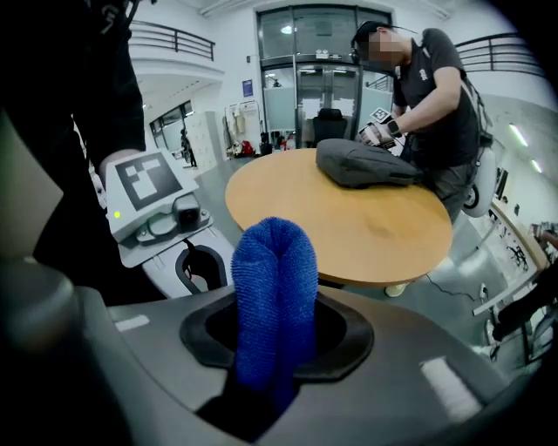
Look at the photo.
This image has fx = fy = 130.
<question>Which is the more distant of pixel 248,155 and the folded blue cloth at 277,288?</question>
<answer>Pixel 248,155.</answer>
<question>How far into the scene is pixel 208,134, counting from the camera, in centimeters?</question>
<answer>289.7 cm.</answer>
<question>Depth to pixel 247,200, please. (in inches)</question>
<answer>17.2 in.</answer>
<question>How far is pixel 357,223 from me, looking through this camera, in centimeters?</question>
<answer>32.2 cm.</answer>
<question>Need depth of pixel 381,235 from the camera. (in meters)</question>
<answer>0.284 m.</answer>
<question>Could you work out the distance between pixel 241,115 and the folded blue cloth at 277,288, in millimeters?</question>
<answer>3995 mm.</answer>
